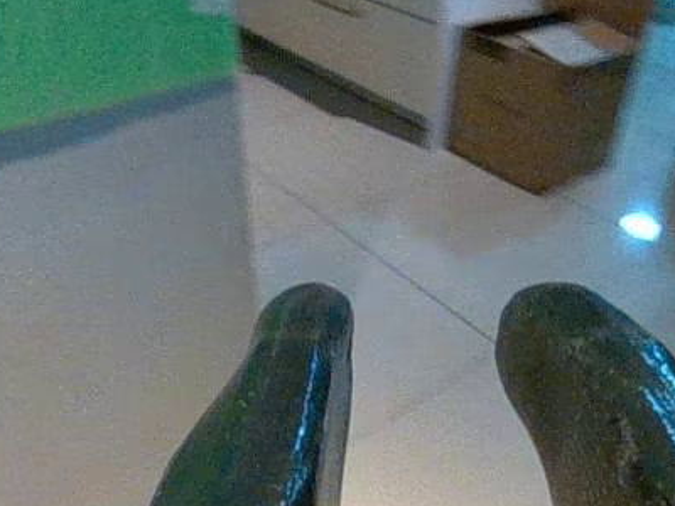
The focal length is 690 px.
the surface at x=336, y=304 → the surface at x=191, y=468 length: 1.3 in
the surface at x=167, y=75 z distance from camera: 21.8 in
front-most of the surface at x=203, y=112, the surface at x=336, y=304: the surface at x=336, y=304
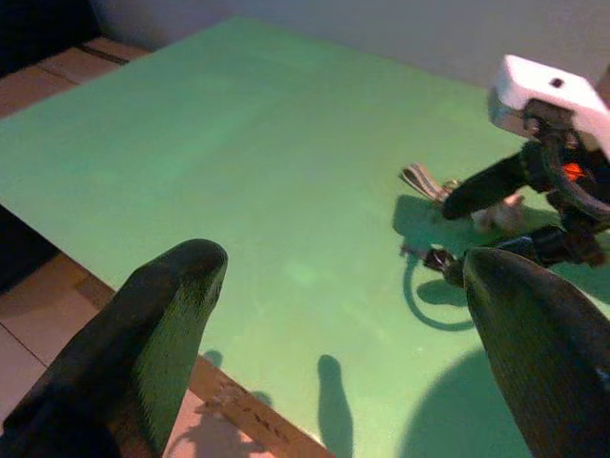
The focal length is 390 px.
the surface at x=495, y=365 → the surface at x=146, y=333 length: 2.9 in
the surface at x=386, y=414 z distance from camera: 9.5 in
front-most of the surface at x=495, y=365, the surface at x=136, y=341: the surface at x=136, y=341
